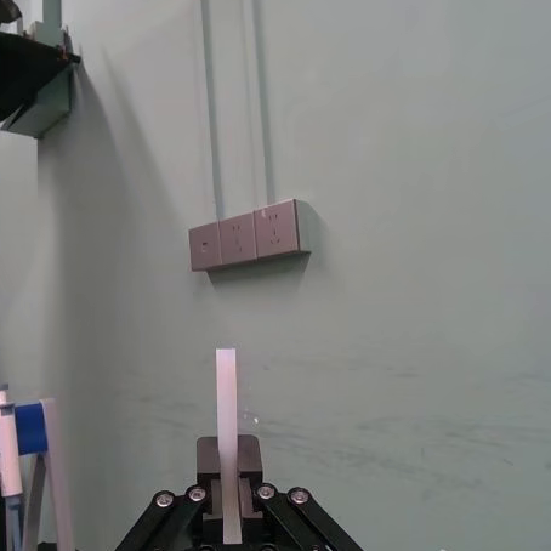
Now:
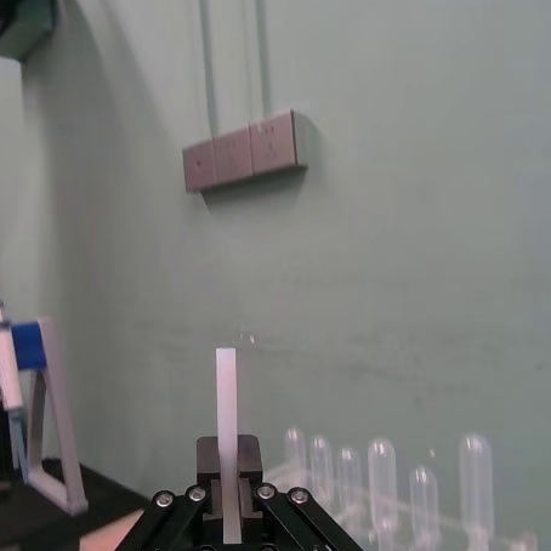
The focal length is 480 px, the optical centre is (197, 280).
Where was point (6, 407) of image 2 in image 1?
[4, 493]
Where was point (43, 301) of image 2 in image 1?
[47, 372]
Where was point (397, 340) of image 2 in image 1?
[402, 430]
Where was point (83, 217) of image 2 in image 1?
[90, 289]
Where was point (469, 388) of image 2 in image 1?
[478, 485]
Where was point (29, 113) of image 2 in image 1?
[43, 187]
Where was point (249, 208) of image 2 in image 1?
[253, 289]
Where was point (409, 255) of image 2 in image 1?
[412, 344]
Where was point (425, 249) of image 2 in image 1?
[427, 339]
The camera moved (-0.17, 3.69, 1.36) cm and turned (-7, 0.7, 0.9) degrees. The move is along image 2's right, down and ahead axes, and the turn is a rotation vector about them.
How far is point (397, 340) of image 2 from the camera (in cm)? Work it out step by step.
Match in image 1: (402, 430)
Lens distortion: small
With the camera's turn undone = (402, 430) rotated by (7, -0.7, -0.9) degrees = (391, 364)
Parallax in y = 364 - 340 = 24 px
Pixels from centre = 364 - 280 = 84 px
Depth = (focal length · move down - pixels from centre · move ahead) / parallax = (480 · 3.69 - 84 · 1.36) / 24 = (1771.2 - 114.24) / 24 = 1656.96 / 24 = 69.0 cm
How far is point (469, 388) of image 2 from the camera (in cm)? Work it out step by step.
Match in image 1: (478, 485)
Lens distortion: small
With the camera's turn undone = (478, 485) rotated by (7, -0.7, -0.9) degrees = (461, 414)
Parallax in y = 414 - 388 = 26 px
Pixels from centre = 414 - 280 = 134 px
Depth = (focal length · move down - pixels from centre · move ahead) / parallax = (480 · 3.69 - 134 · 1.36) / 26 = (1771.2 - 182.24) / 26 = 1588.96 / 26 = 61.1 cm
